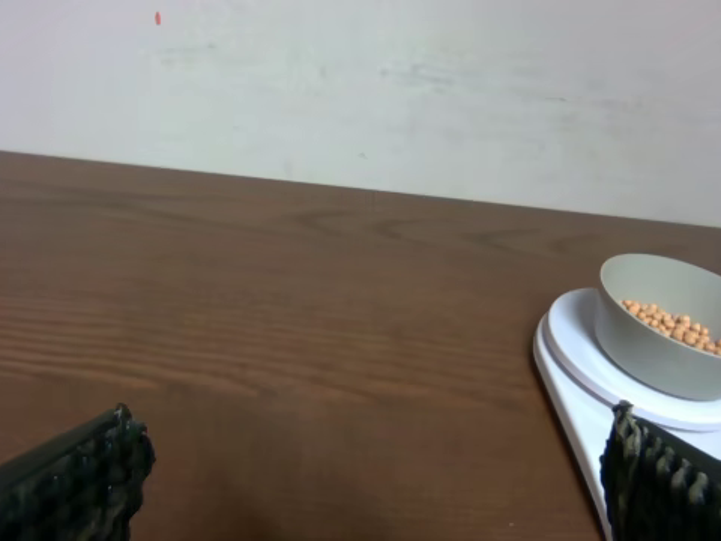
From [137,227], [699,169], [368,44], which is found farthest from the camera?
[699,169]

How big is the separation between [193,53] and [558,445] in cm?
51.8

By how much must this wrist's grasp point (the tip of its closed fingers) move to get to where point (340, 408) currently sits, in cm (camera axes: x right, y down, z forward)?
(-1.6, 5.5, 22.0)

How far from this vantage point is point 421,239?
52.4cm

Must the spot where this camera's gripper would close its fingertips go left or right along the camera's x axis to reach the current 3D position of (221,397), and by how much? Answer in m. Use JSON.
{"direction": "left", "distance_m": 0.091}

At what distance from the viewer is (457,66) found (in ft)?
1.790

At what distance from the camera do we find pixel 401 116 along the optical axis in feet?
1.882

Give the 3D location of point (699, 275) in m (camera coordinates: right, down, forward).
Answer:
(0.255, 0.004, 0.354)

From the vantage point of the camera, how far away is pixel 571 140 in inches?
23.28

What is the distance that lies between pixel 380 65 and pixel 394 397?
1.250 feet

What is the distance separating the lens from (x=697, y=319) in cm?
35.7

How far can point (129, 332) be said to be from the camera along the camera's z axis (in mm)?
351

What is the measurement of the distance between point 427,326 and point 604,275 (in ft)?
0.456

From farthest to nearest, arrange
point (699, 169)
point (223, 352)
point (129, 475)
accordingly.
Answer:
point (699, 169) > point (223, 352) > point (129, 475)

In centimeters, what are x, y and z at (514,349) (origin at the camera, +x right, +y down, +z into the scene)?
(12.4, 6.3, 38.6)

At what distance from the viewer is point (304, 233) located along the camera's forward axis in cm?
50.3

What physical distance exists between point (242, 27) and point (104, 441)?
53.0cm

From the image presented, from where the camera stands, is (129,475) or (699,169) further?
(699,169)

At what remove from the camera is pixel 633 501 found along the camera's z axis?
8.8cm

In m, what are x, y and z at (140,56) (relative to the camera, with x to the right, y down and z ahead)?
(-0.239, -0.233, 0.537)

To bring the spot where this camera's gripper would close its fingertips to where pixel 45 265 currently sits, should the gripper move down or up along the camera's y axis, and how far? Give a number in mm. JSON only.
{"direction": "up", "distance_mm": 38}

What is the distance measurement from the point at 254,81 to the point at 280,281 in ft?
0.847

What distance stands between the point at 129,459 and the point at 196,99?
539mm

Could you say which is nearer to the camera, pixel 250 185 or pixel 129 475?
pixel 129 475

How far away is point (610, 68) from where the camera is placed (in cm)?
54.8

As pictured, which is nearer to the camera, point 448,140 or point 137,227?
point 137,227

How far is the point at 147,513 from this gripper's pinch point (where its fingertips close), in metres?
0.204
